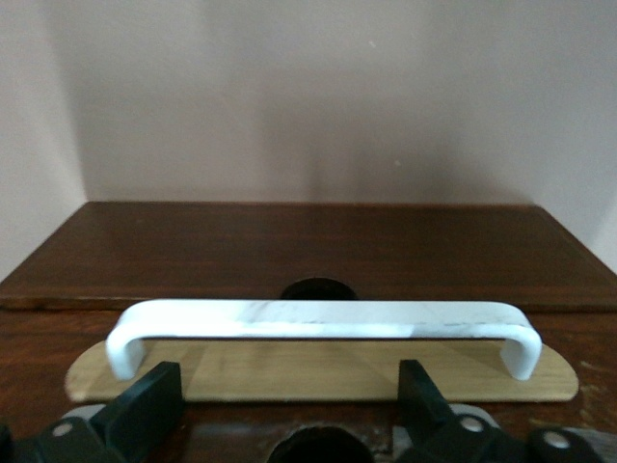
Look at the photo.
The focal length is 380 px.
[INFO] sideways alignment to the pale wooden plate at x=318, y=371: 13mm to the right
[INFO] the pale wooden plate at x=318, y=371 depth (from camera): 153mm
